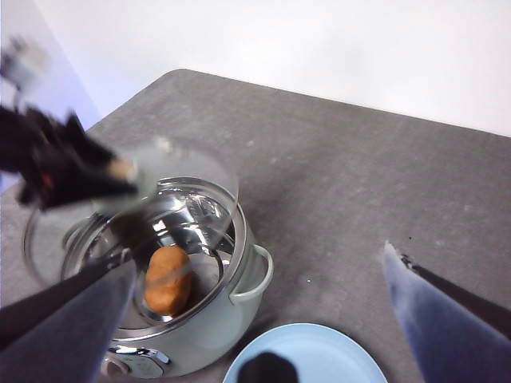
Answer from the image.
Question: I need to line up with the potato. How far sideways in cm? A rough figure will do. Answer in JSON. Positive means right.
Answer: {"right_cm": -12}

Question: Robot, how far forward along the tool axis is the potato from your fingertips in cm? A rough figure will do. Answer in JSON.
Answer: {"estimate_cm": 26}

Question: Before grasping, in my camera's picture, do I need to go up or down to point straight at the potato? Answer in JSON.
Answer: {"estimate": "down"}

